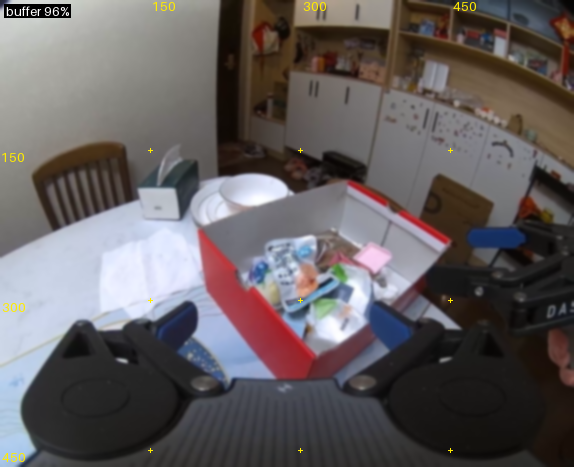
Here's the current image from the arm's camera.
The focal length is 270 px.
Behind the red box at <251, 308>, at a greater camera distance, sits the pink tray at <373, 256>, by 123 millimeters.
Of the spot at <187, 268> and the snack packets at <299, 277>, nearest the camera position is the snack packets at <299, 277>.
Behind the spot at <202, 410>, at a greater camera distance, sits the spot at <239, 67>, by 2561 millimeters.
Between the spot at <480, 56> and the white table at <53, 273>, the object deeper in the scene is the spot at <480, 56>.
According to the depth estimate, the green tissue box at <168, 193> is 470 millimeters from the camera.
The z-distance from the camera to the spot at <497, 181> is 1278 millimeters.
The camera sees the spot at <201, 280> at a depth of 390 millimeters.
